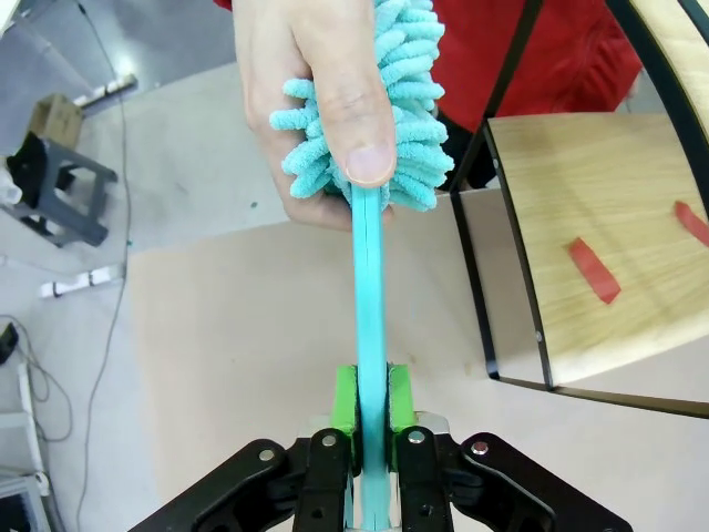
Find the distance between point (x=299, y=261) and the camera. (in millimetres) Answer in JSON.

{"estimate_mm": 431}

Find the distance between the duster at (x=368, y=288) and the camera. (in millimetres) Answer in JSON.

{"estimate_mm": 131}

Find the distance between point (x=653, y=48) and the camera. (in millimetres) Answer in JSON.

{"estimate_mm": 92}

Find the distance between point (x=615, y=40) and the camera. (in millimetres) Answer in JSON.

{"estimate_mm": 367}

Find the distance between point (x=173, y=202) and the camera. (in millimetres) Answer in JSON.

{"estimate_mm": 1446}

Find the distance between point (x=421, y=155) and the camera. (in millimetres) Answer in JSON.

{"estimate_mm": 143}

